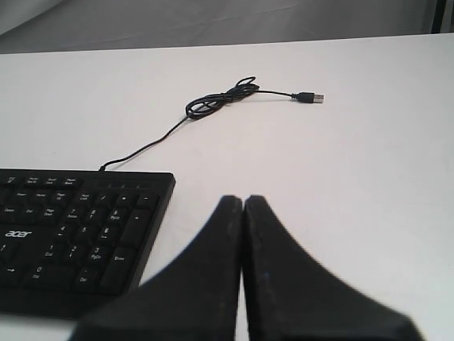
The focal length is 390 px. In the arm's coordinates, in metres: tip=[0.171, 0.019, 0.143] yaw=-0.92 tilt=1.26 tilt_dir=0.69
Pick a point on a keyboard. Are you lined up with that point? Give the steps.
Keyboard: pixel (69, 235)
Spot straight below the gripper: below the image
Gap right in the image ≈ -0.151 m
Gap up in the image ≈ 0.127 m
Image right, in the arm's axes = (cos(yaw), sin(yaw)) = (cos(-0.92), sin(-0.92)) = (0.606, -0.796)
Image up, in the arm's axes = (-sin(yaw), cos(yaw)) = (0.796, 0.606)
Move = gap right · image right + gap up · image up = -0.151 · (0.606, -0.796) + 0.127 · (0.796, 0.606) = (0.010, 0.197) m
New position = tip + move = (0.171, 0.019) + (0.010, 0.197) = (0.181, 0.216) m
Distance to move = √(0.010² + 0.197²) = 0.197 m
Lined up (within 0.02 m)? 0.197 ≥ 0.02, so no
